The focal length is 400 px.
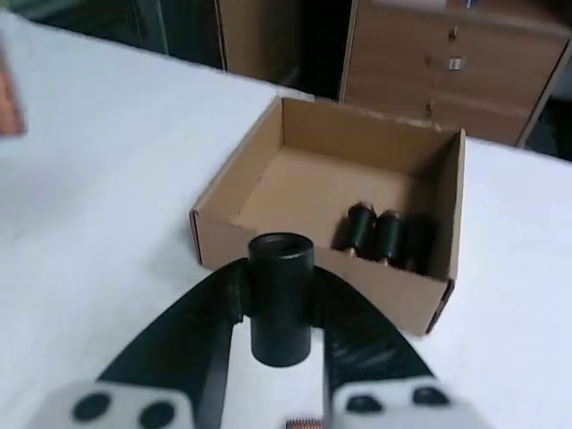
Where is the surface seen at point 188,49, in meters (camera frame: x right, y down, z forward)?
(-0.291, -0.452, 1.106)

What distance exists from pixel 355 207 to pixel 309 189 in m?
0.052

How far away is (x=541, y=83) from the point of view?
3.082 feet

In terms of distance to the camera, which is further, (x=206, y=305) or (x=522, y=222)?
(x=522, y=222)

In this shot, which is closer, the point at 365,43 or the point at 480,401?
the point at 480,401

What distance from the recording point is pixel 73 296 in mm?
250

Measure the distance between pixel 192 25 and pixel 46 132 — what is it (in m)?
0.812

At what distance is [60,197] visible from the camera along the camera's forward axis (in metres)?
0.313

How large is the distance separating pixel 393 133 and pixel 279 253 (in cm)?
24.3

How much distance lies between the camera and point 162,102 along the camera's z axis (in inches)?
16.71

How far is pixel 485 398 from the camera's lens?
0.705ft

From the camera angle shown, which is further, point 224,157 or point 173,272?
point 224,157

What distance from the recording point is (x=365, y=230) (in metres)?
0.279

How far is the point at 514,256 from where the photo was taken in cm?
29.0

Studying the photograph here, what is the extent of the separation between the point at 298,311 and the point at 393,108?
1095mm

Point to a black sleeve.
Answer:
(280, 314)

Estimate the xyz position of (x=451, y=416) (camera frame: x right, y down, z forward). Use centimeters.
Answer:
(2.8, 3.6, 7.3)

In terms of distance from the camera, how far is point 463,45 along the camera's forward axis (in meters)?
0.960
